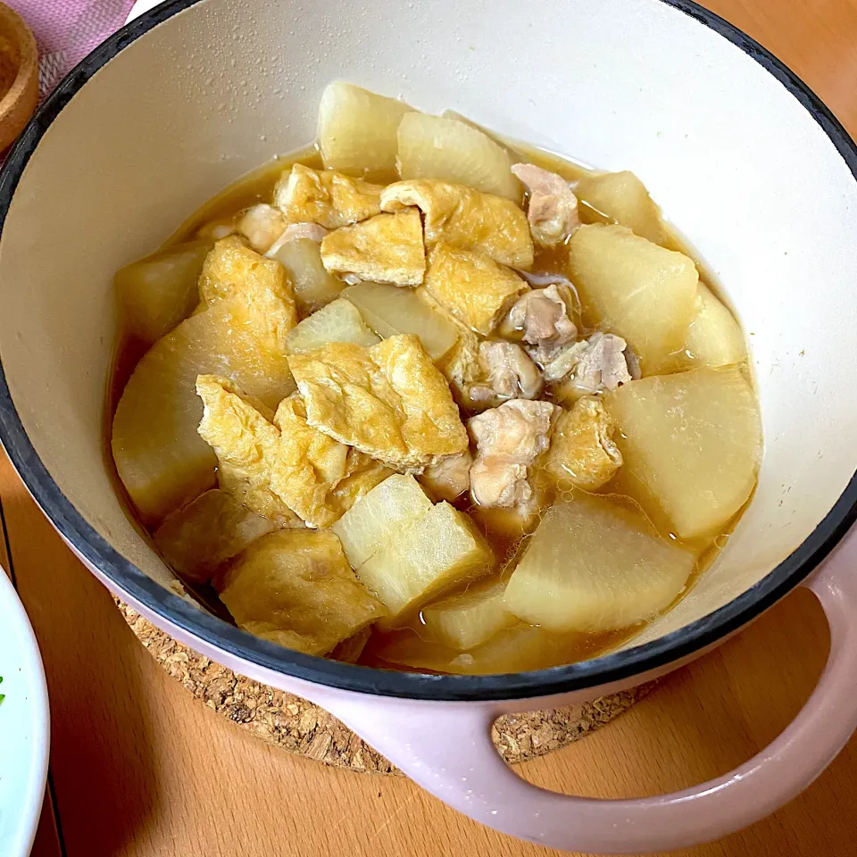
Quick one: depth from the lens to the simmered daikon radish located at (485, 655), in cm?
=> 37.3
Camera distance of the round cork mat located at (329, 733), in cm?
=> 37.0
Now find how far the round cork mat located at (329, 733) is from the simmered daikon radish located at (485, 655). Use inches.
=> 2.1
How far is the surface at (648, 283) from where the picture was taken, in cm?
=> 43.4
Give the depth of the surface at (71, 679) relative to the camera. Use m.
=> 0.387
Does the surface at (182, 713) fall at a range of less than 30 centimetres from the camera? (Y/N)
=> N.
